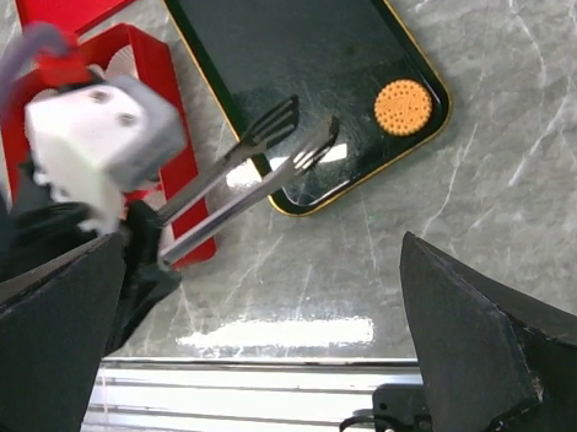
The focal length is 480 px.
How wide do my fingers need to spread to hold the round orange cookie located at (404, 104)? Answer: My estimate is 48 mm.
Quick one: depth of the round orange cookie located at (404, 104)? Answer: About 414 mm.
